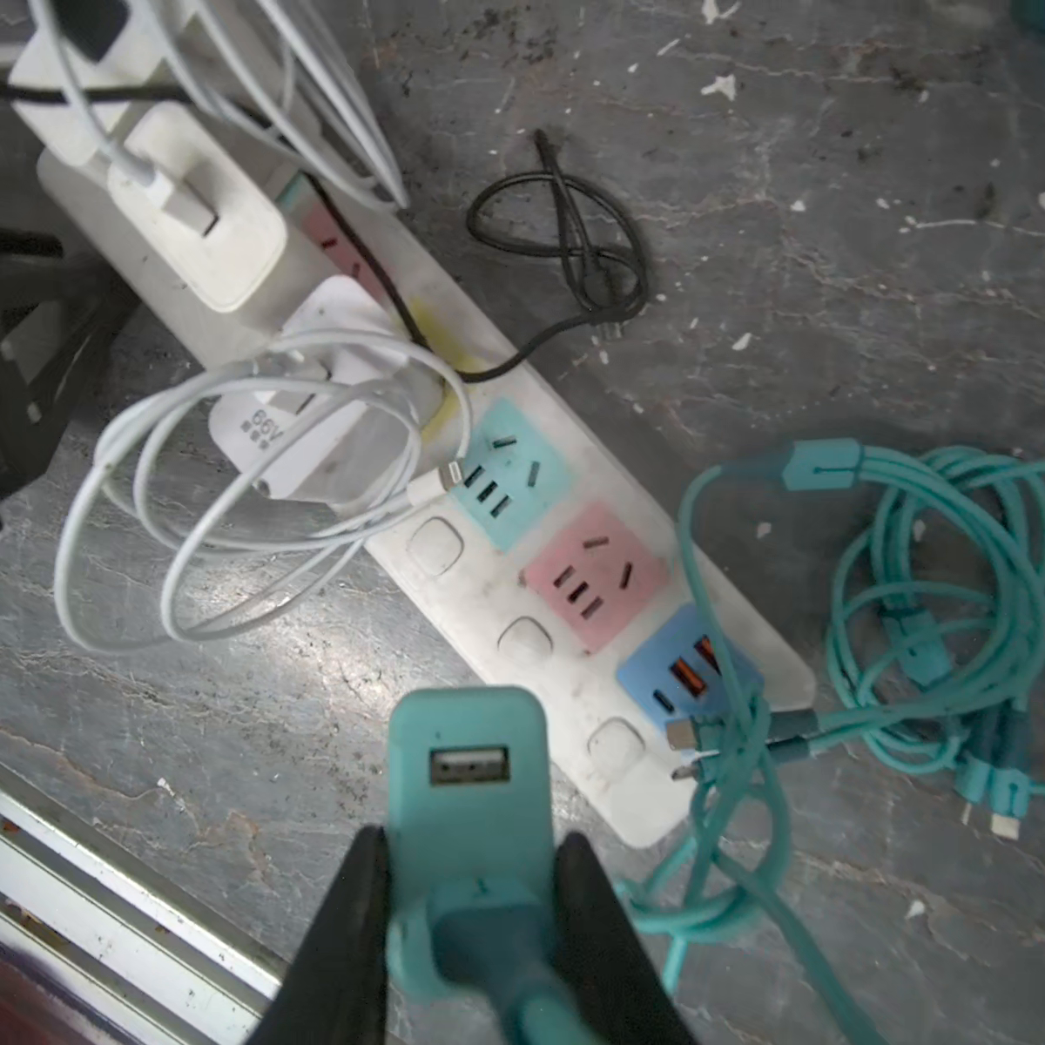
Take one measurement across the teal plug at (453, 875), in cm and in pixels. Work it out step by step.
Physical span ≈ 2.4 cm
Edge pixels: (391, 886), (553, 860)
Apparent span = sqrt((553 - 391)^2 + (886 - 860)^2) = 164 px
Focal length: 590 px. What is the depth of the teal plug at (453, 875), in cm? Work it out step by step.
Distance from the camera = focal length * physical span / apparent span = 590 * 2.4 / 164 = 8.6 cm
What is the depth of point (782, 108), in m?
0.198
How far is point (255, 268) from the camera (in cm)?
13.2
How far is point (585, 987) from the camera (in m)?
0.071
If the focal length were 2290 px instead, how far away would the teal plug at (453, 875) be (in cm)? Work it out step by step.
Distance from the camera = focal length * physical span / apparent span = 2290 * 2.4 / 164 = 33.5 cm
